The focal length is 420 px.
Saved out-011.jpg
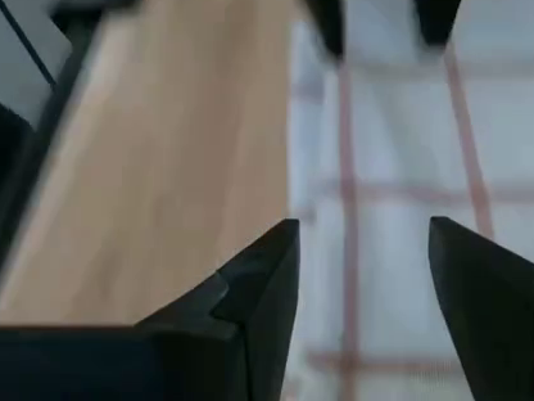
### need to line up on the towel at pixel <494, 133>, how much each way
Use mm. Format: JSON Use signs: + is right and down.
{"right_mm": 70, "down_mm": -3}

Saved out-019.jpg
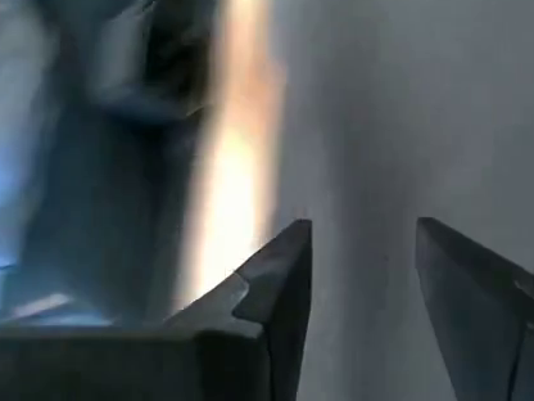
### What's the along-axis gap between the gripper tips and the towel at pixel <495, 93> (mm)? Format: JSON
{"estimate_mm": 63}

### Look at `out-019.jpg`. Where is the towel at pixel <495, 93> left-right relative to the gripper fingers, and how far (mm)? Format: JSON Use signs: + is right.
{"right_mm": 54}

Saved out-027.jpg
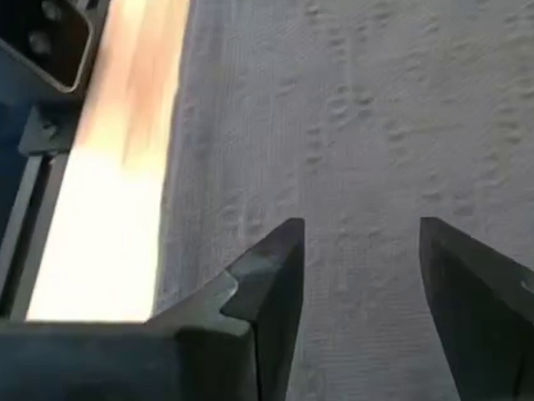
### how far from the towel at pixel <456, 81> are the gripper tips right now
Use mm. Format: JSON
{"estimate_mm": 91}

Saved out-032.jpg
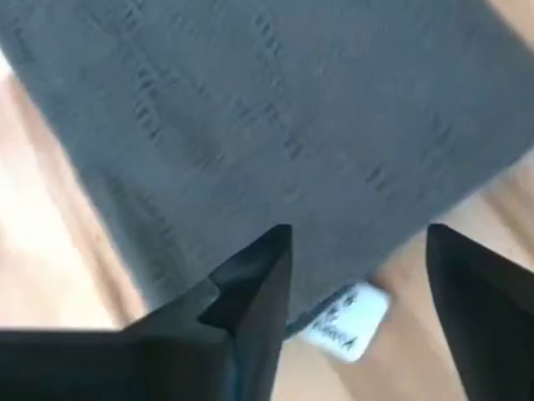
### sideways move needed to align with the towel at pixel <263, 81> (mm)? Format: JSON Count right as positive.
{"right_mm": -40}

